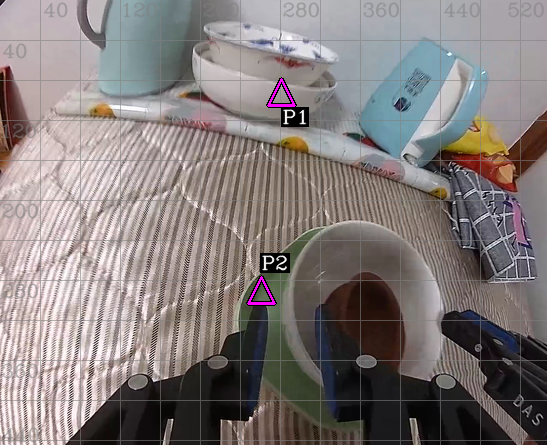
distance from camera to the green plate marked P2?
About 169 mm.
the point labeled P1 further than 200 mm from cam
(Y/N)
Y.
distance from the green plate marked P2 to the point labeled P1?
About 199 mm.
